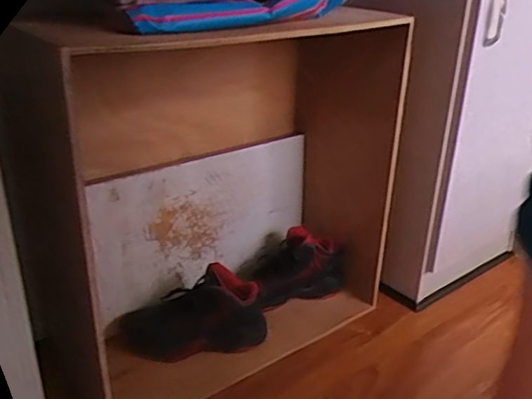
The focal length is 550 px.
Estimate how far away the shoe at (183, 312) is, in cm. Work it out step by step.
Edges: (134, 355), (256, 283)
True span across the line of sight ≈ 26.7 cm
Apparent span = √((256 − 134)² + (355 − 283)²) = 142 px
Depth = focal length × true span ÷ apparent span = 550 × 26.7 ÷ 142 = 103.4 cm
